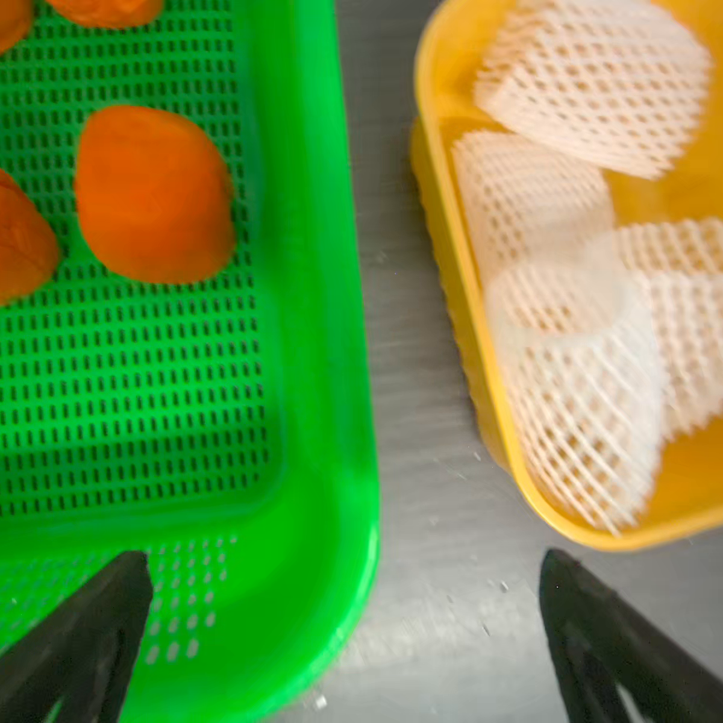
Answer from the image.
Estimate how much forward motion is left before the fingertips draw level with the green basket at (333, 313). 5.8 cm
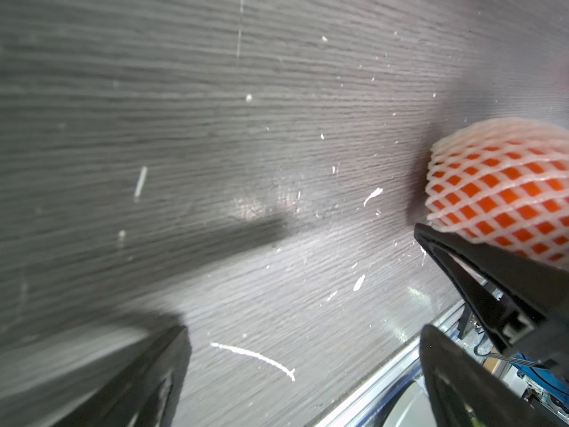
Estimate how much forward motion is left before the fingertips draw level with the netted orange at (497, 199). 5.0 cm
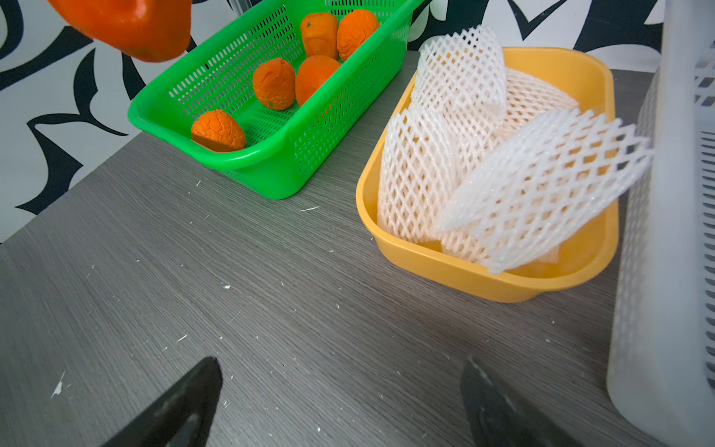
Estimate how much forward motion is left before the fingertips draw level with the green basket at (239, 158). 14.7 cm
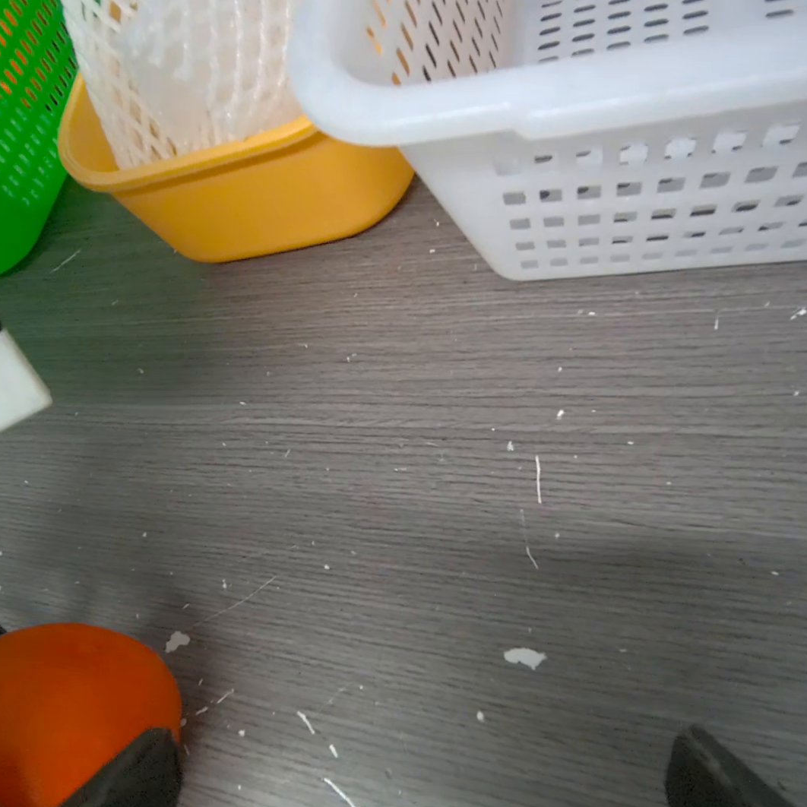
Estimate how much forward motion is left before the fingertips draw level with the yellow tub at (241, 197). 17.4 cm
